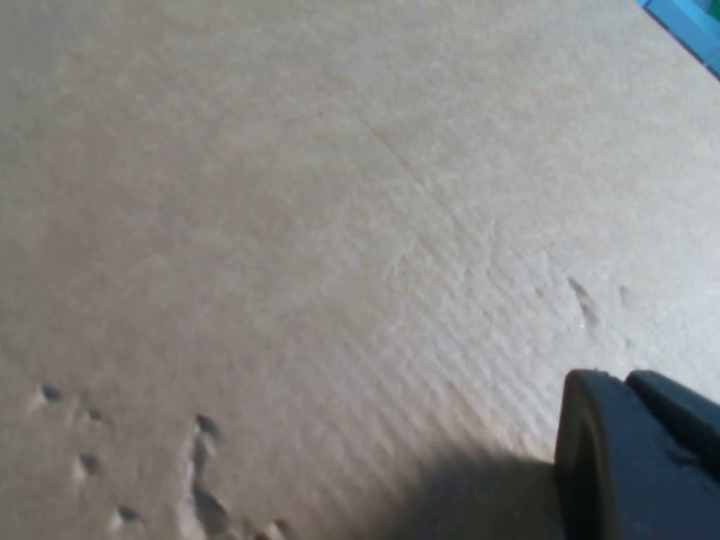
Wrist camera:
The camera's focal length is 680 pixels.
**Work out how far the surface at (497, 416) is from the camera's viewpoint. Report lengths in centimeters. Just the number.**
11.7

**nearer the camera? the surface at (281, 213) or the surface at (78, 360)**
surface at (78, 360)

**What's the distance to the surface at (608, 199) from the camera position? Report lengths in centimeters. Just the number.**
16.8

